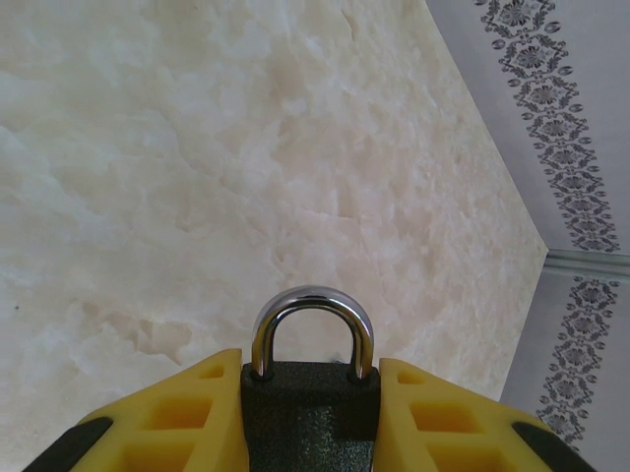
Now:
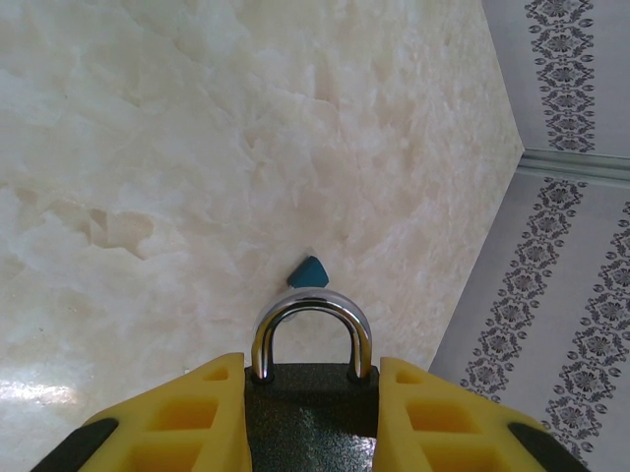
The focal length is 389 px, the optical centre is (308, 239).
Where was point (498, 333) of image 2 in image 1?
hidden
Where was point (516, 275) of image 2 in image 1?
[557, 380]
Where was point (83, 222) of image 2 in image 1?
[132, 331]
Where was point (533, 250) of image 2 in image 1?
[572, 352]
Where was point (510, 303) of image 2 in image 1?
[555, 412]
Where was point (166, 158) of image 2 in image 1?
[207, 274]
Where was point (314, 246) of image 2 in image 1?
[340, 351]
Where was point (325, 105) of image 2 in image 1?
[347, 221]
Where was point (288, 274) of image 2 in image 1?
hidden
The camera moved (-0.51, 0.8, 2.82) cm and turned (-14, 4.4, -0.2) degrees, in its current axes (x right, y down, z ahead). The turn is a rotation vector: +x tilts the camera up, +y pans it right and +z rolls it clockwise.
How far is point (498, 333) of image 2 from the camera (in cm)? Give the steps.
Same point in image 1: hidden, so can't triangulate
Estimated depth ≈ 69.1 cm
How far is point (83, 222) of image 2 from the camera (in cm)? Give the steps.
Same point in image 1: (132, 331)
Lens distortion: small
Corrected for the turn = (132, 331) rotated by (14, -4.4, 0.2) degrees = (100, 235)
Disparity in x = 100 - 83 = 17 px
Pixels from centre = 100 - 308 = -208 px
Depth = (focal length · move right - pixels from centre · move ahead) / disparity = (389 · (-0.51) - (-208) · 2.82) / 17 = (-198.39 - (-586.56)) / 17 = 388.17 / 17 = 22.8 cm
